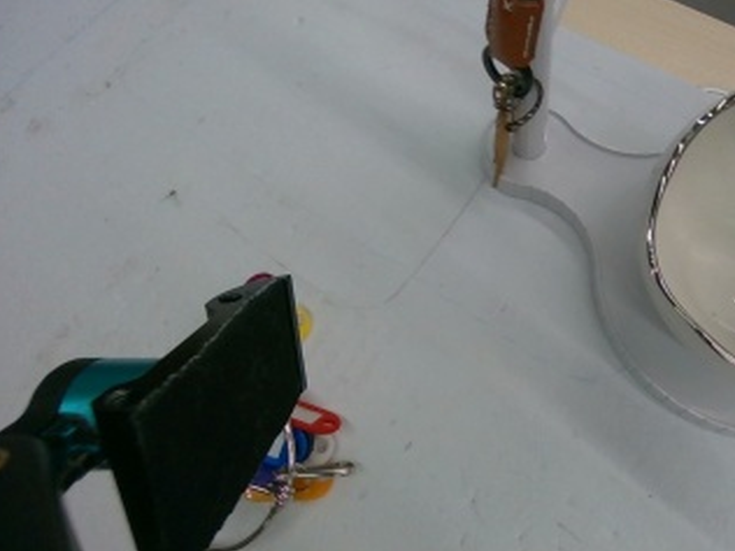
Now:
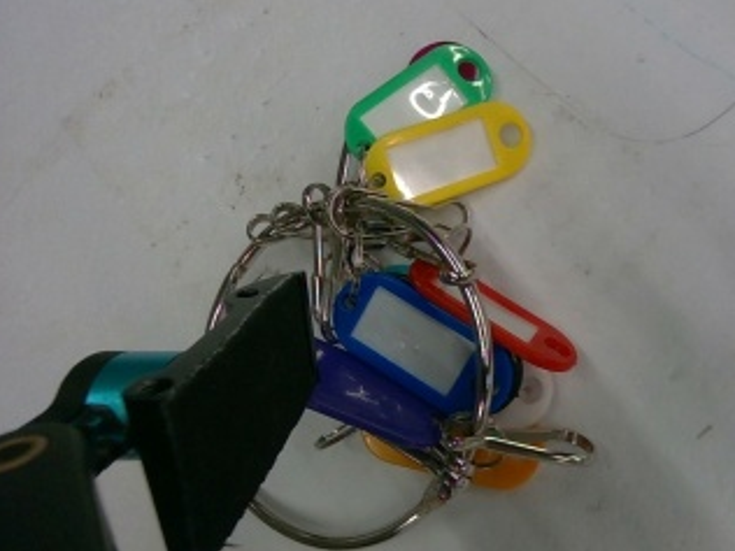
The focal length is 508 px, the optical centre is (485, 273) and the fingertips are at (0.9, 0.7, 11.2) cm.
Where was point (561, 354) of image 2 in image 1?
[332, 424]
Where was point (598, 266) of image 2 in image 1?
[350, 376]
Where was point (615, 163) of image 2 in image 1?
[353, 322]
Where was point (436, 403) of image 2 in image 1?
[271, 462]
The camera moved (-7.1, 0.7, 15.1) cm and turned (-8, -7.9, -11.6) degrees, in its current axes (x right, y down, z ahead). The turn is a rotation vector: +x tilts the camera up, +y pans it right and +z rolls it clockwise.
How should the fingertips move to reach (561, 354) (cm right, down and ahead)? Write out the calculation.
Match in image 1: (332, 424)
Lens distortion: small
With the camera's turn undone = (332, 424) rotated by (8, 7.9, 11.6) degrees = (390, 321)
Shift in x = 390 - 561 = -171 px
Pixels from centre = 390 - 485 = -95 px
Depth = (focal length * move right - pixels from centre * move ahead) / shift = (508 * (-7.1) - (-95) * 15.1) / (-171) = (-3606.8 - (-1434.5)) / (-171) = -2172.3 / (-171) = 12.7 cm
Right of the camera = (x - centre x) * depth / focal length = (561 - 485) * 12.7 / 508 = 1.9 cm
Down from the camera = (y - centre y) * depth / focal length = (354 - 273) * 12.7 / 508 = 2.0 cm
From the fingertips = (right, down, depth) - fingertips = (1.9, 2.0, 12.7) - (0.9, 0.7, 11.2) = (1.0, 1.3, 1.5) cm
If I closed now, would that point be between the fingertips? maybe
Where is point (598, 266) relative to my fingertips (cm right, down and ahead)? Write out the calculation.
Match in image 1: (350, 376)
Lens distortion: small
With the camera's turn undone = (350, 376) rotated by (8, 7.9, 11.6) degrees = (414, 281)
Shift in x = 414 - 598 = -184 px
Pixels from centre = 414 - 485 = -71 px
Depth = (focal length * move right - pixels from centre * move ahead) / shift = (508 * (-7.1) - (-71) * 15.1) / (-184) = (-3606.8 - (-1072.1)) / (-184) = -2534.7 / (-184) = 13.8 cm
Right of the camera = (x - centre x) * depth / focal length = (598 - 485) * 13.8 / 508 = 3.1 cm
Down from the camera = (y - centre y) * depth / focal length = (266 - 273) * 13.8 / 508 = -0.2 cm
From the fingertips = (right, down, depth) - fingertips = (3.1, -0.2, 13.8) - (0.9, 0.7, 11.2) = (2.2, -0.9, 2.6) cm
If I closed now, would that point be between the fingertips? no
